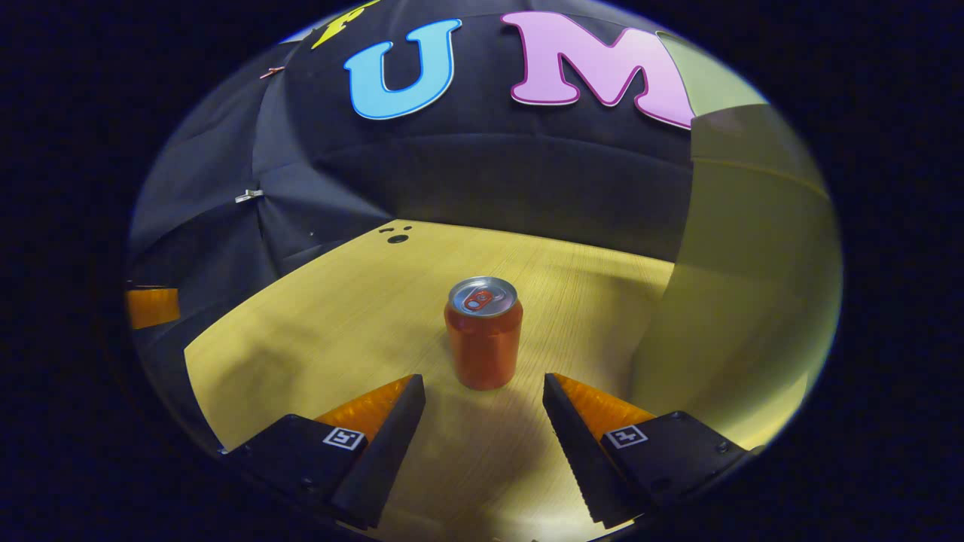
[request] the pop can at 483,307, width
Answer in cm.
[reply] 5.6cm.
